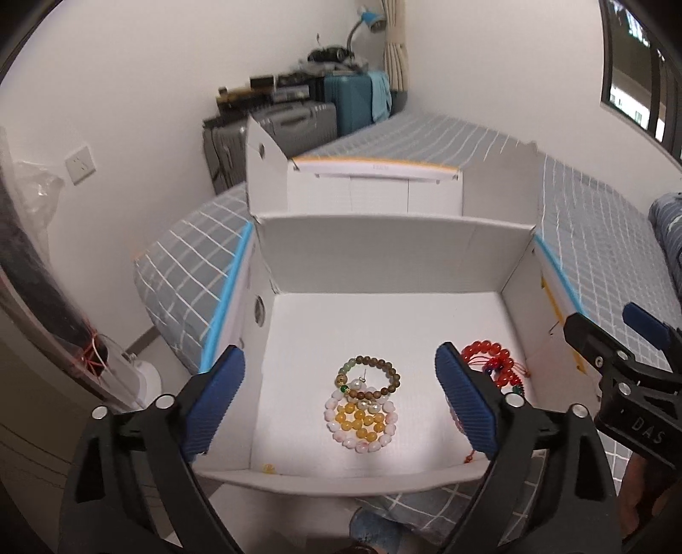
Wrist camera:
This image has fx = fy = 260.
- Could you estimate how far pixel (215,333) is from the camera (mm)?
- 167 mm
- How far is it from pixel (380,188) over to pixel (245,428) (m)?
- 0.44 m
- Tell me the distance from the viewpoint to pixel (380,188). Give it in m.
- 0.47 m
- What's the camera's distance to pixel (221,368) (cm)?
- 9 cm
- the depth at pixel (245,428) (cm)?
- 20 cm
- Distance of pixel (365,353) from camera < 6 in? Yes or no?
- no
